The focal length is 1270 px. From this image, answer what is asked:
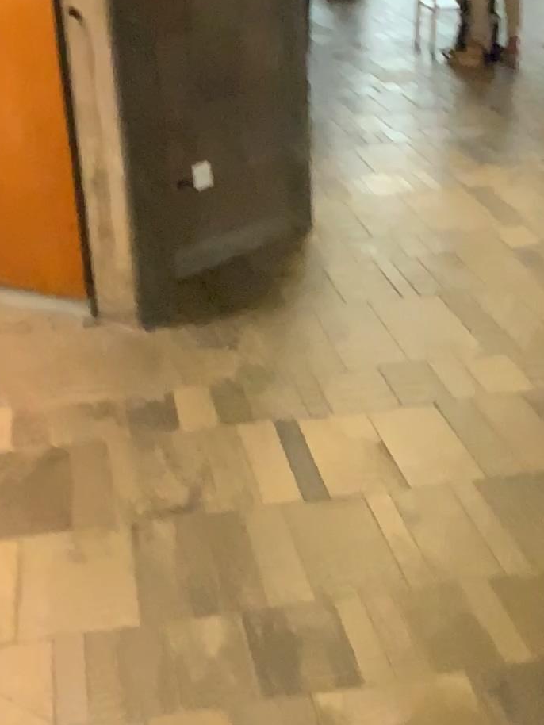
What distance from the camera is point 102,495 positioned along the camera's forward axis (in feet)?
10.5

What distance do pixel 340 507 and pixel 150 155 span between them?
1.73m

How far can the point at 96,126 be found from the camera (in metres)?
4.09

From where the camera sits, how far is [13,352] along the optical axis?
417 centimetres

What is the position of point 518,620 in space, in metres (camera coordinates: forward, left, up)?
(2.59, -0.51, -0.53)

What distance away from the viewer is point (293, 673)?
245cm

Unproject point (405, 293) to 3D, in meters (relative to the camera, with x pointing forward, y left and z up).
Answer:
(4.57, -0.48, 0.25)

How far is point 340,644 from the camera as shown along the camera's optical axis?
2540mm

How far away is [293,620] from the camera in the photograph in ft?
8.62

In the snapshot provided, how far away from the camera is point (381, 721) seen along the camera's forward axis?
7.54 feet

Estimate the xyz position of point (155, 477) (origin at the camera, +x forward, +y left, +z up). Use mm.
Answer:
(3292, 302, -299)

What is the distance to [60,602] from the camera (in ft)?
8.96

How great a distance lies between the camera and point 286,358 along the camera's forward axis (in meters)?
4.06
